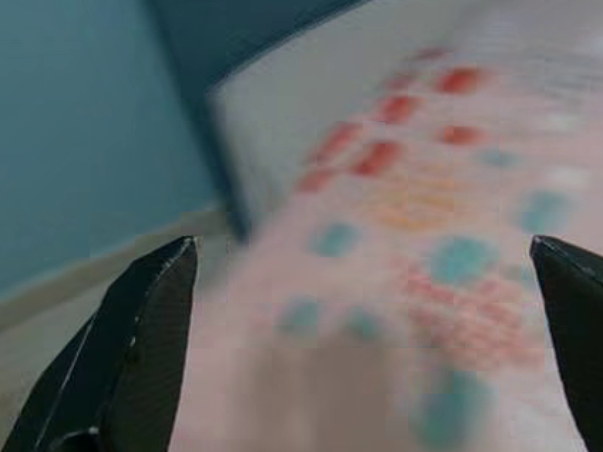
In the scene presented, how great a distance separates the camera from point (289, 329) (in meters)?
0.311

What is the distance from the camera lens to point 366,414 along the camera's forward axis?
26.6 centimetres

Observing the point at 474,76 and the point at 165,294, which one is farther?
the point at 474,76

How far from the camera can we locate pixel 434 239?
30.6 cm

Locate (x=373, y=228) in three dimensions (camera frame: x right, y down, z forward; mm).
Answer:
(41, 1, 330)

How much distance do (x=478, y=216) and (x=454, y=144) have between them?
0.065m

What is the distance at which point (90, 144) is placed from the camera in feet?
2.846

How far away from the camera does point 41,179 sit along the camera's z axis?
873 mm

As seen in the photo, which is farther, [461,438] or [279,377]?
[279,377]

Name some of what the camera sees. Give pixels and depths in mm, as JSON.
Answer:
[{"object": "pink pillow", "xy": [502, 245], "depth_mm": 289}]

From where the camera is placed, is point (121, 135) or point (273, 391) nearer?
point (273, 391)

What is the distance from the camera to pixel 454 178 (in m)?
0.330

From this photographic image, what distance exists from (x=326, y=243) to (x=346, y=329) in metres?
0.062

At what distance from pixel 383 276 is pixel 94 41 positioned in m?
0.637

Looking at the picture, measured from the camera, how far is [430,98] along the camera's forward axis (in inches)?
15.65

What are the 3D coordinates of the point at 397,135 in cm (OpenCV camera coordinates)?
(6.5, -6.1, 38.4)

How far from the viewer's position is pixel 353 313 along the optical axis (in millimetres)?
298

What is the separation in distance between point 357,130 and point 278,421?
0.215 meters
